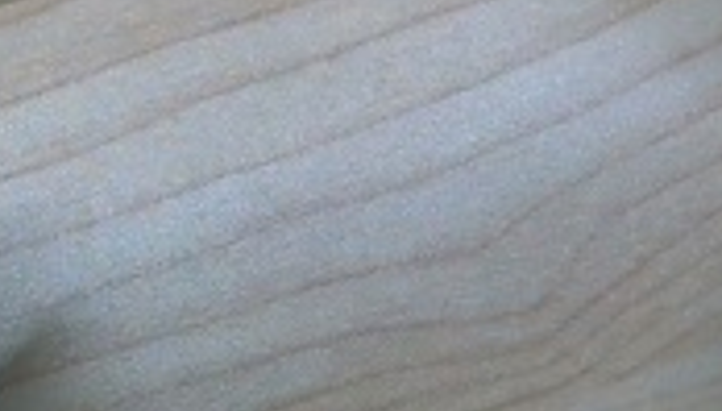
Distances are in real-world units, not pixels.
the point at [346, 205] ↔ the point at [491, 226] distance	1.7 centimetres.
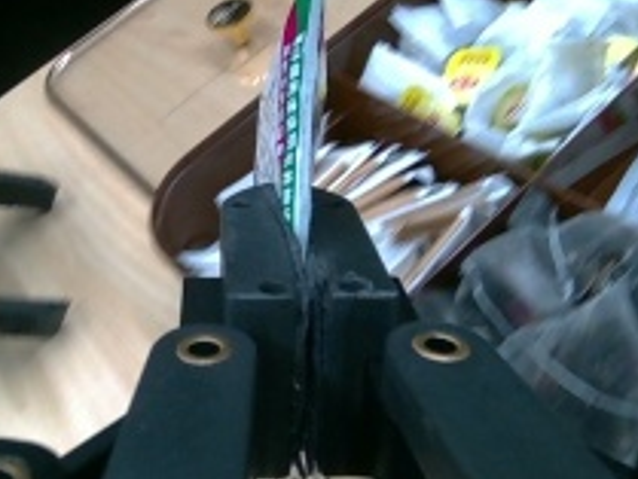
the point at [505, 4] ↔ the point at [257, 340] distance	33.6 centimetres.
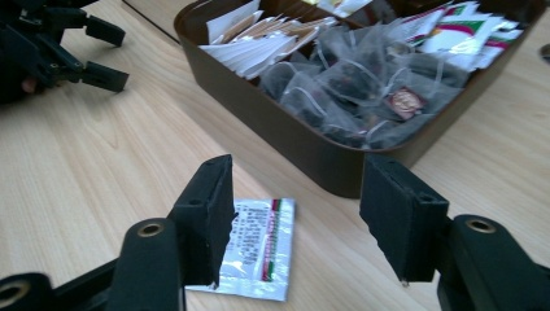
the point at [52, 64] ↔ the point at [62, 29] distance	8.7 centimetres.
